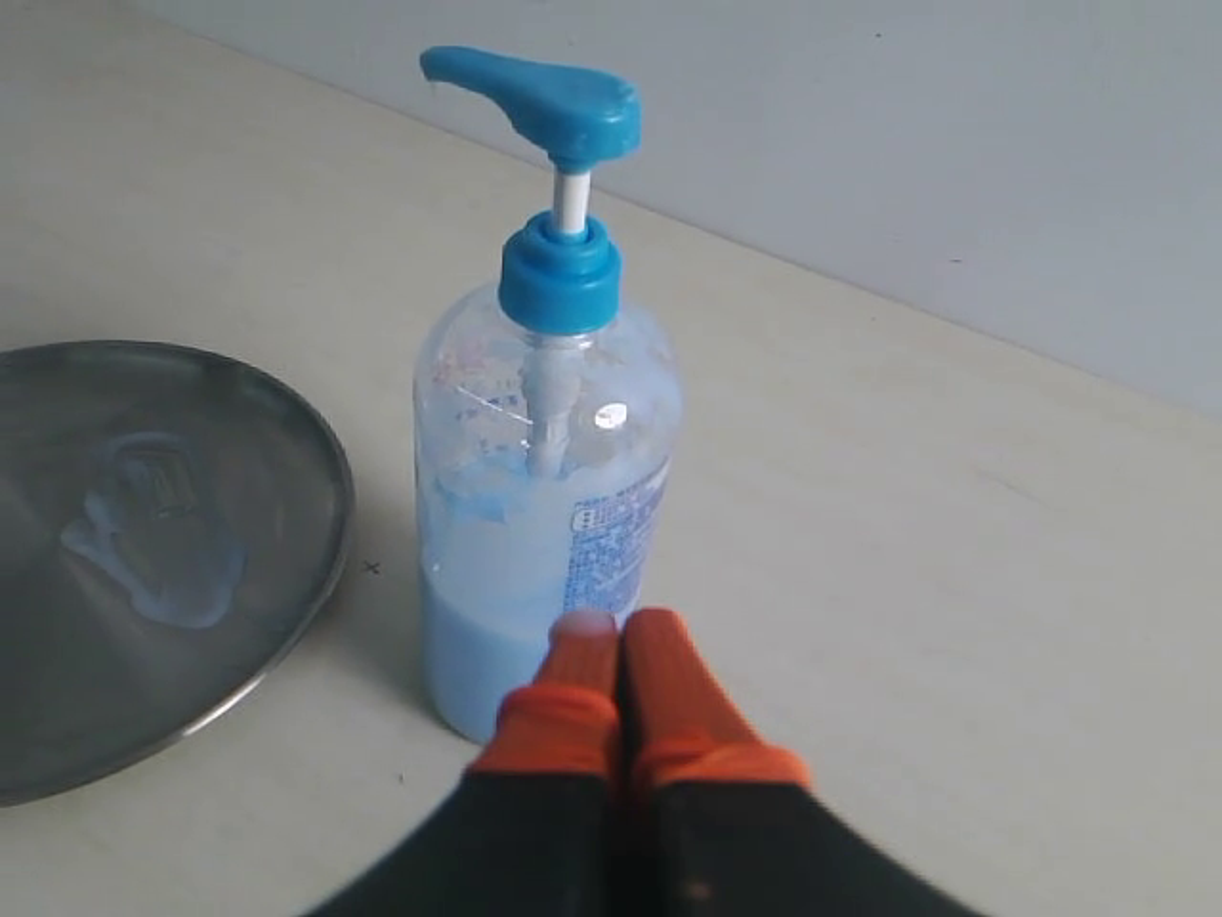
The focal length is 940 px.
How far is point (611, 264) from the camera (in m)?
0.261
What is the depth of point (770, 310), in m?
0.621
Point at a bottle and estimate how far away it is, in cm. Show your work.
Location: (545, 386)
Edge pixels: (415, 395), (680, 395)
Apparent size = 680 - 415 = 265 px
True size ~ 8.1 cm
Depth = focal length * true size / apparent size = 940 * 8.1 / 265 = 28.7 cm
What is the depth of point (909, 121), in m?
0.567
